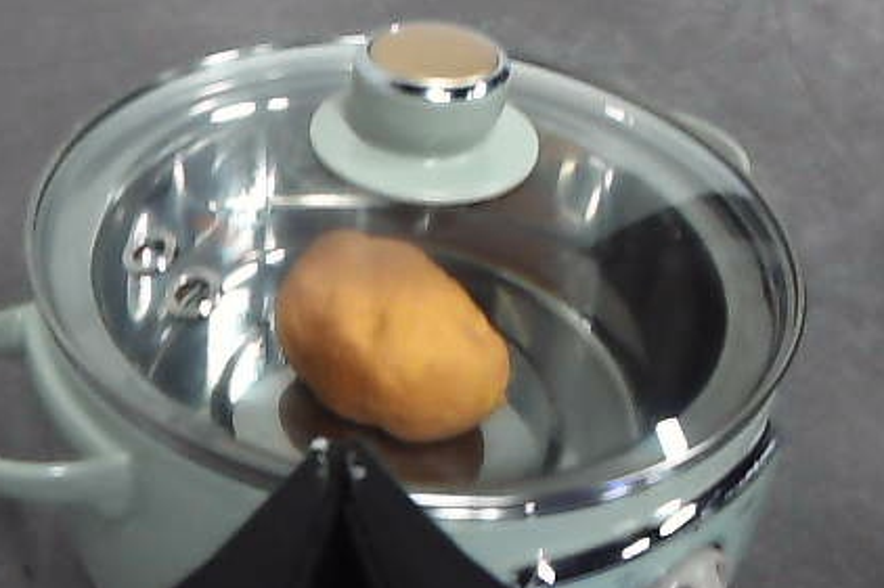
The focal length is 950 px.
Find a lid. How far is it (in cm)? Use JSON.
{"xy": [627, 264], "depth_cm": 35.5}
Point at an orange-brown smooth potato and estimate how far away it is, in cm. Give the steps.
Location: (386, 333)
Edge pixels: (303, 256), (473, 426)
Size in the image = sqrt((473 - 303)**2 + (426 - 256)**2) = 240 px
True size ~ 8.6 cm
Distance from the camera = focal length * true size / size in the image = 950 * 8.6 / 240 = 34.0 cm
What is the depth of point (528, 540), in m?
0.228
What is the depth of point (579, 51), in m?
0.705
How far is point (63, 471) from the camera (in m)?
0.245
